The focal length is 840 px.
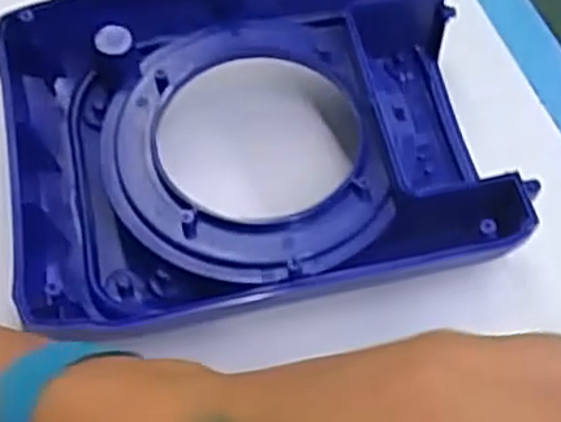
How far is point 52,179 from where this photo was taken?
42.7 cm

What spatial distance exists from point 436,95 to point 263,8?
10.4cm

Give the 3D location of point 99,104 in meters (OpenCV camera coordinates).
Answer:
(-0.091, -0.054, 0.437)

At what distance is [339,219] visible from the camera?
0.38 metres

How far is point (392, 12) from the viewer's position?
1.410ft

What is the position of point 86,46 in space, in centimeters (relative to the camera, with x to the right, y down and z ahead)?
(-9.5, -8.1, 42.5)

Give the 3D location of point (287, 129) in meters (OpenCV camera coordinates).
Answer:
(0.004, -0.045, 0.469)

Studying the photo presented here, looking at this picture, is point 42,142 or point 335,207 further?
point 42,142

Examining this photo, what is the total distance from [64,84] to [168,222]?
11.1 cm

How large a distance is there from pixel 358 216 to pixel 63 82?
0.17 metres

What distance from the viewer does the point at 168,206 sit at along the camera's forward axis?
1.233ft

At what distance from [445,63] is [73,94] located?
19.7 centimetres

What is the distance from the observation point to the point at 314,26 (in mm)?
447

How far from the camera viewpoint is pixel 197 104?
441mm

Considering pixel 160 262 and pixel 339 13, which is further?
pixel 339 13

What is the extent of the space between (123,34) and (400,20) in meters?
0.14

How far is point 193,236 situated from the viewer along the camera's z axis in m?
0.37

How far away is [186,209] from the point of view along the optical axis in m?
0.37

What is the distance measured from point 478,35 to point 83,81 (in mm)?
208

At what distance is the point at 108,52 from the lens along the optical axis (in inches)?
16.18
